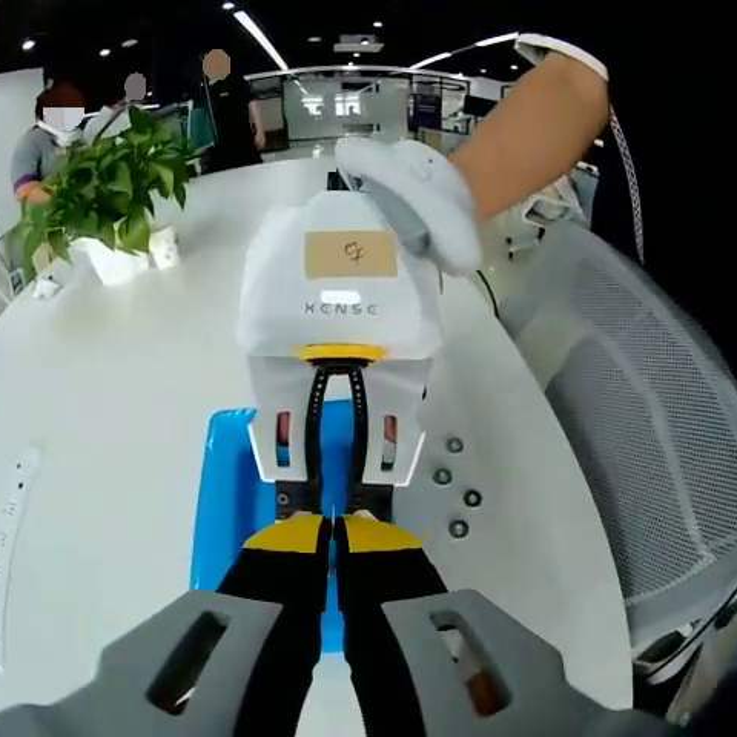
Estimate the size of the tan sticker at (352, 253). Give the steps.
True size ≈ 2.5 cm
Endpoints: (304, 255), (395, 253)
Apparent size = √((395 − 304)² + (255 − 253)²) = 91 px
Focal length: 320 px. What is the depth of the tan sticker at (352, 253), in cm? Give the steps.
Distance from the camera = focal length × true size / apparent size = 320 × 2.5 / 91 = 8.8 cm
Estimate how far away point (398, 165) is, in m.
0.084
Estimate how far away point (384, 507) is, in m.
0.145
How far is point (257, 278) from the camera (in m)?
0.091
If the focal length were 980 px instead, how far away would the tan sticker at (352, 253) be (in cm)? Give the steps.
Distance from the camera = focal length × true size / apparent size = 980 × 2.5 / 91 = 26.9 cm
